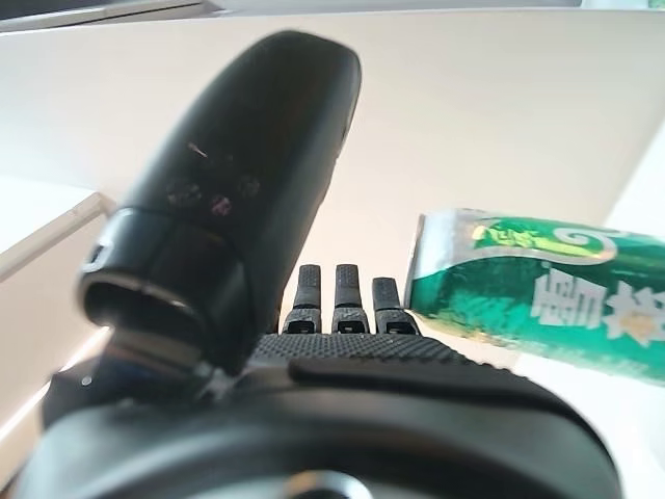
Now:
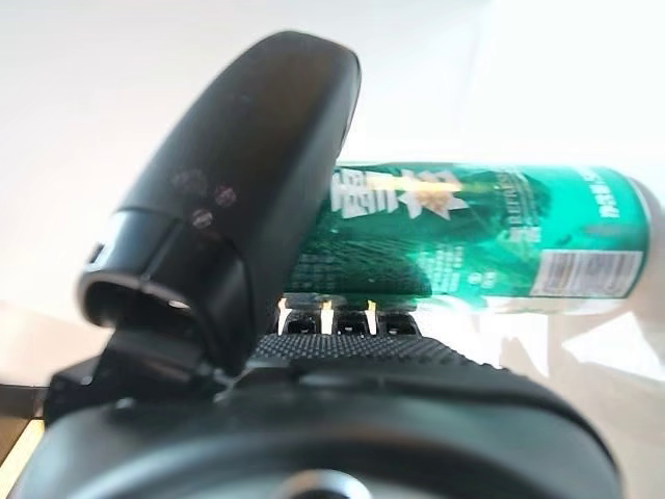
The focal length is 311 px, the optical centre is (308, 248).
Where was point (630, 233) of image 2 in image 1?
out of view
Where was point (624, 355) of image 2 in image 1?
out of view
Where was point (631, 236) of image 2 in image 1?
out of view
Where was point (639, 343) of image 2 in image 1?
out of view
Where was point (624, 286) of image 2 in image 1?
out of view
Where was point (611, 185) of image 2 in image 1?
out of view
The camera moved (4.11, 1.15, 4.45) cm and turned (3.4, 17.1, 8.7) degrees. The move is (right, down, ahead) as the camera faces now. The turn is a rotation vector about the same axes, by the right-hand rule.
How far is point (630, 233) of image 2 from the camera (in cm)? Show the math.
Match in image 1: out of view, so can't triangulate
Depth ≈ 10.6 cm
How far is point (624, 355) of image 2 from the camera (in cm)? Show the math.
Match in image 1: out of view, so can't triangulate
Depth ≈ 12.6 cm
